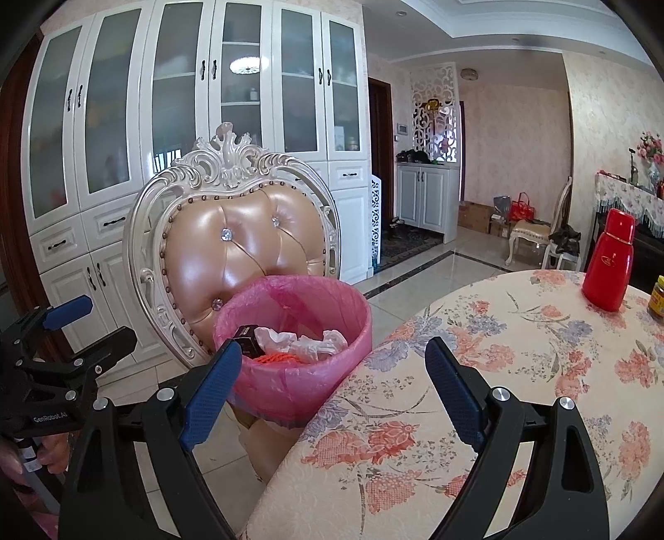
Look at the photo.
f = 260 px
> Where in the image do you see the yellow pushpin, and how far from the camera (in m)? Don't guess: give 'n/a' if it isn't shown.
n/a
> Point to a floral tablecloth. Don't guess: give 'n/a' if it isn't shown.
[539, 353]
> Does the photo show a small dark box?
Yep.
